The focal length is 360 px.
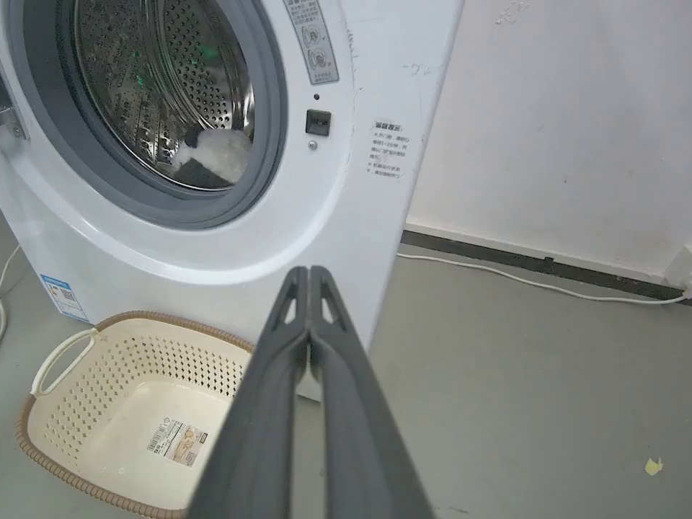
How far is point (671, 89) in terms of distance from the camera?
0.680 metres

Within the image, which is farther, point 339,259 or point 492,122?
point 492,122

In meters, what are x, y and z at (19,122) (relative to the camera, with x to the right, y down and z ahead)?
(-0.420, -0.178, 0.390)

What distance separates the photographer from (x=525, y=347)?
77.2cm

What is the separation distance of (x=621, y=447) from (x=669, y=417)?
5.52 inches

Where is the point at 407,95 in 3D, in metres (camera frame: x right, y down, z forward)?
(0.047, -0.127, 0.277)

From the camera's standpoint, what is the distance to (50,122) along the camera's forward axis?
15.14 inches

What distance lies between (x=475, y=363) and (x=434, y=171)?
1.440 feet

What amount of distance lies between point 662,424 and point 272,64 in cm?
86.6

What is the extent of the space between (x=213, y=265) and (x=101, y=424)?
0.336 metres

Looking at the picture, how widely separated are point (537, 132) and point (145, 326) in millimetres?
839

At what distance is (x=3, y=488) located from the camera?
0.436 metres

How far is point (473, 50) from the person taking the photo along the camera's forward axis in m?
0.703

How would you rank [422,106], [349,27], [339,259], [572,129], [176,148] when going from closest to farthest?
[349,27] → [422,106] → [339,259] → [176,148] → [572,129]

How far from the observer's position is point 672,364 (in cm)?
78.2

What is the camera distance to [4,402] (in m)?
0.522

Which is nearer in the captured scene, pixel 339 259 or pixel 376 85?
pixel 376 85

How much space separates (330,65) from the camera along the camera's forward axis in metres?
0.291

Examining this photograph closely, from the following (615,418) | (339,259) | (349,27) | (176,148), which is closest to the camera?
(349,27)

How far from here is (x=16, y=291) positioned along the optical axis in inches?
27.53

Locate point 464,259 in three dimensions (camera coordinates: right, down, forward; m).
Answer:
(0.306, 0.000, 0.969)

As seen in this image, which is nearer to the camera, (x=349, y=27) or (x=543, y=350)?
(x=349, y=27)

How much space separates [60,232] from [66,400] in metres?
0.249
